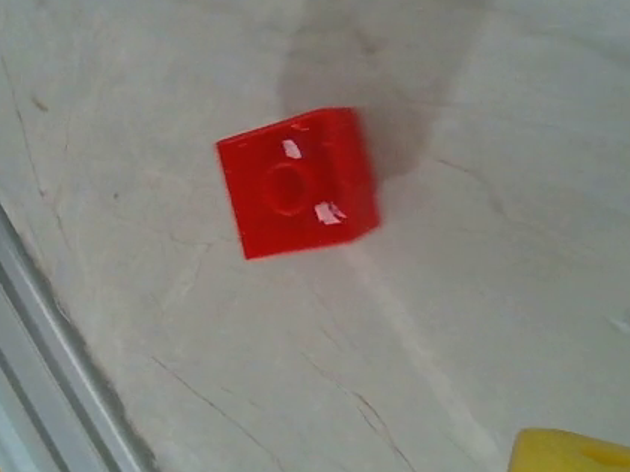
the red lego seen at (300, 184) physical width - 0.04 metres
